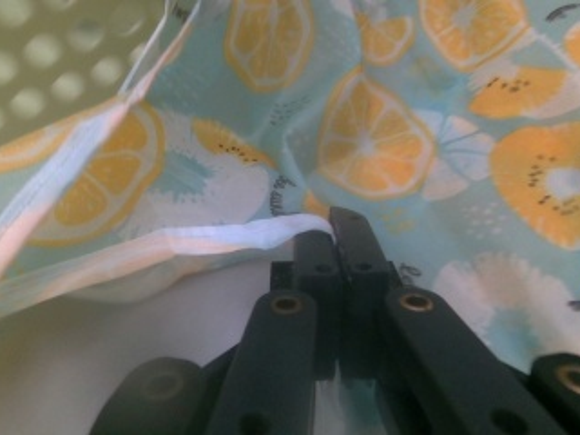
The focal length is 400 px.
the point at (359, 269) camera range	82 millimetres
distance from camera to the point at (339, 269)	85 millimetres
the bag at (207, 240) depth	129 millimetres
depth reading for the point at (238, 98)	170 millimetres
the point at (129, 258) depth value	127 millimetres
